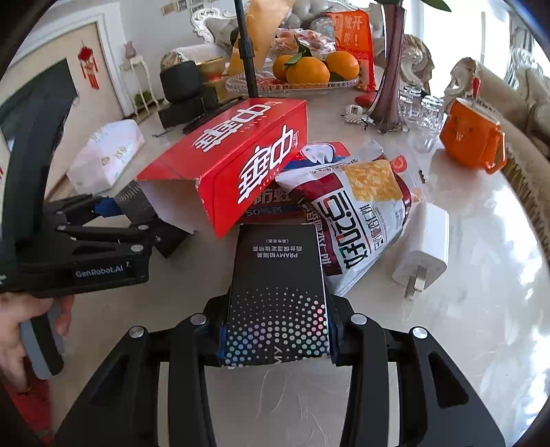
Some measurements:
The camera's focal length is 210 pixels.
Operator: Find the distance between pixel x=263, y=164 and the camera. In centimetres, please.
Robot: About 10.5 cm.
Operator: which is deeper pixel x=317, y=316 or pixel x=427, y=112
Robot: pixel x=427, y=112
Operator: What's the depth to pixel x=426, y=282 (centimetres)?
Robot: 10.5 cm.
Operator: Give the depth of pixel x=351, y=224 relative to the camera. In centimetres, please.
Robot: Its depth is about 10.2 cm.
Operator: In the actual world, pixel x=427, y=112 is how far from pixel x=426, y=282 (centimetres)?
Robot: Estimated: 31.1 cm.
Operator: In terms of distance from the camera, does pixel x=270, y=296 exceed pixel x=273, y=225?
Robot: No
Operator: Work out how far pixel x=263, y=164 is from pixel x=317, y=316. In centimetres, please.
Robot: Straight line: 7.6 cm.
